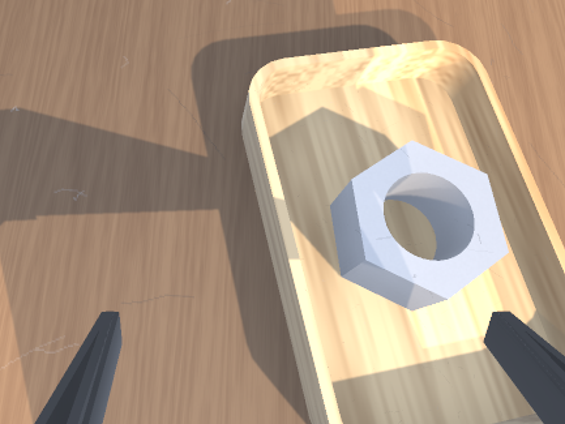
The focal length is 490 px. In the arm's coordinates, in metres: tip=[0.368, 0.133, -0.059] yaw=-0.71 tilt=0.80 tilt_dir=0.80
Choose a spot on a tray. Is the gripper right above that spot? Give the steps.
Tray: pixel (364, 332)
Spot straight below the gripper: (270, 343)
Error right in the image ~ 0.026 m
Error up in the image ~ 0.003 m
Image right, in the arm's axes = (cos(yaw), sin(yaw)) = (cos(-0.71), sin(-0.71)) = (0.758, -0.652)
Image up, in the arm's axes = (-sin(yaw), cos(yaw)) = (0.652, 0.758)
Move = error right * image right + error up * image up = 0.026 * (0.758, -0.652) + 0.003 * (0.652, 0.758) = (0.022, -0.015) m
Goal = tip + move = (0.368, 0.133) + (0.022, -0.015) = (0.390, 0.118) m
Distance to move = sqrt(0.022**2 + (-0.015)**2) = 0.027 m
Lined up (within 0.02 m)? 0.027 >= 0.02, so no
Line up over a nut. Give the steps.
Nut: pixel (442, 205)
Spot straight below the gripper: (270, 343)
Error right in the image ~ 0.050 m
Error up in the image ~ 0.039 m
Image right, in the arm's axes = (cos(yaw), sin(yaw)) = (cos(-0.71), sin(-0.71)) = (0.758, -0.652)
Image up, in the arm's axes = (-sin(yaw), cos(yaw)) = (0.652, 0.758)
Move = error right * image right + error up * image up = 0.050 * (0.758, -0.652) + 0.039 * (0.652, 0.758) = (0.063, -0.003) m
Goal = tip + move = (0.368, 0.133) + (0.063, -0.003) = (0.431, 0.130) m
Distance to move = sqrt(0.063**2 + (-0.003)**2) = 0.063 m
Lined up already (within 0.02 m)? 0.063 >= 0.02, so no
